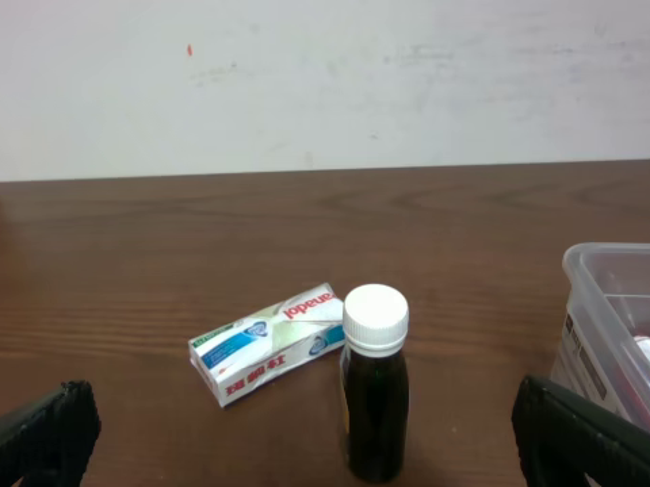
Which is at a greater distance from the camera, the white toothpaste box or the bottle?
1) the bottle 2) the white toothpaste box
2
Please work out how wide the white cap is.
28 mm.
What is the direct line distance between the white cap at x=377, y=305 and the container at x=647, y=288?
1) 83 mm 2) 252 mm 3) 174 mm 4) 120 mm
3
